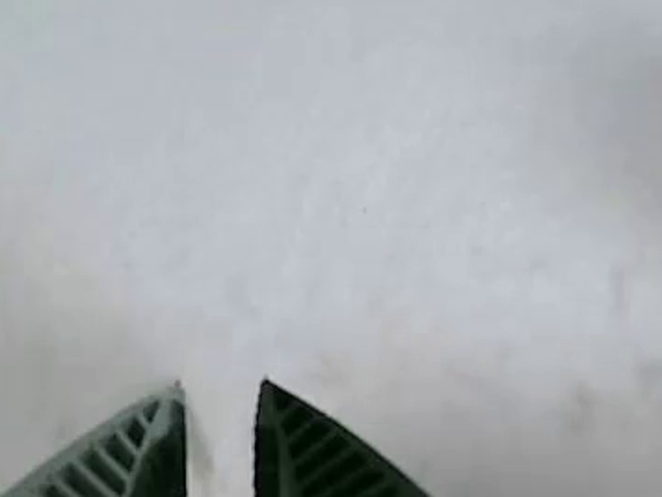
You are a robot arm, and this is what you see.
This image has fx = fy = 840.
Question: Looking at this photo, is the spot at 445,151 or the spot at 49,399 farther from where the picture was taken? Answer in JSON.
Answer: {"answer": "spot at 445,151"}

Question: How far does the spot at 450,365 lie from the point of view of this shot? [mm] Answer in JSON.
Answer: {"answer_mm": 232}

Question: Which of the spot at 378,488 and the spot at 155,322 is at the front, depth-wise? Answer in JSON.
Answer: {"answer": "spot at 378,488"}

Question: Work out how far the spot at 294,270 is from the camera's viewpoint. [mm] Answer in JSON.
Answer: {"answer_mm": 246}

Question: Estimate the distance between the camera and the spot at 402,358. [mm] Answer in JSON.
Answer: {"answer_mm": 232}

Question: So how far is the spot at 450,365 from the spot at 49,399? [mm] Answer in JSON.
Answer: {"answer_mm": 109}

